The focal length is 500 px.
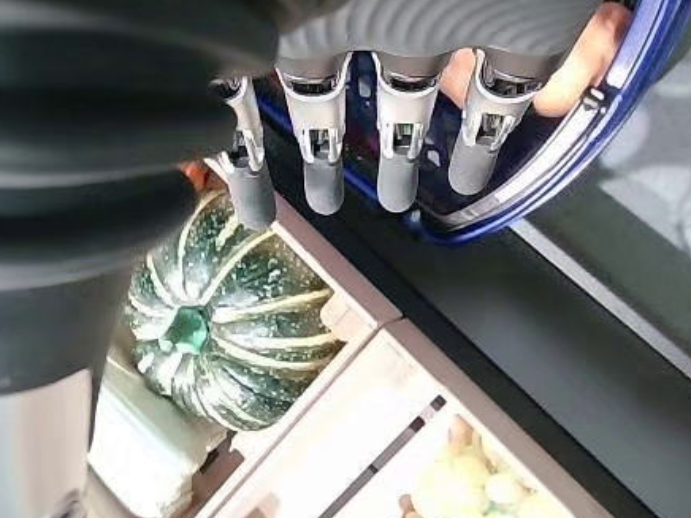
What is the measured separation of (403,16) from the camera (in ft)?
0.288

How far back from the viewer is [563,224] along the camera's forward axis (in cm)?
73.4

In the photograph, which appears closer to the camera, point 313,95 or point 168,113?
point 168,113

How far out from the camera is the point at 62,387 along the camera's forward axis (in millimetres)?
64

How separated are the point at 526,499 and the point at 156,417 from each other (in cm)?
34.7

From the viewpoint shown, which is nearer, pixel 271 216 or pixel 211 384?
pixel 271 216

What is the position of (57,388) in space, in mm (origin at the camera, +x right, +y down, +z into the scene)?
(-37, 17, 64)

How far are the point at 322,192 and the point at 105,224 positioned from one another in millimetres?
129

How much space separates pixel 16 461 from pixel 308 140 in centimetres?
12.2

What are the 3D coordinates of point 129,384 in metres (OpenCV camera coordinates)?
(-0.211, 0.123, 0.489)

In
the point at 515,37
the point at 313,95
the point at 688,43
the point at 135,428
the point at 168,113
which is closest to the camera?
the point at 168,113

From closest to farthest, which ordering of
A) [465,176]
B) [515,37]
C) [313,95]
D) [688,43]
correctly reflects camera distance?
[515,37], [313,95], [465,176], [688,43]

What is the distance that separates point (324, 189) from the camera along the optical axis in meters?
0.183

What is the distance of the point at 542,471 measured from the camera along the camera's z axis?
1.084ft

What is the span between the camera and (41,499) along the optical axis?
0.226 ft

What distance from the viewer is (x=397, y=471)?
50.5 cm

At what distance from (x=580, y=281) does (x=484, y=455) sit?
43.4 centimetres

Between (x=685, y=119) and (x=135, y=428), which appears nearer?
(x=135, y=428)

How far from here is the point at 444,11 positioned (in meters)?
0.087

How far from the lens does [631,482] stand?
0.373 m

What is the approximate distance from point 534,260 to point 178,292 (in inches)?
20.42

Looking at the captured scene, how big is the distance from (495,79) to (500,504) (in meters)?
0.364

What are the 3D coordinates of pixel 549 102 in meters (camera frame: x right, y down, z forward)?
(0.173, -0.132, 0.443)
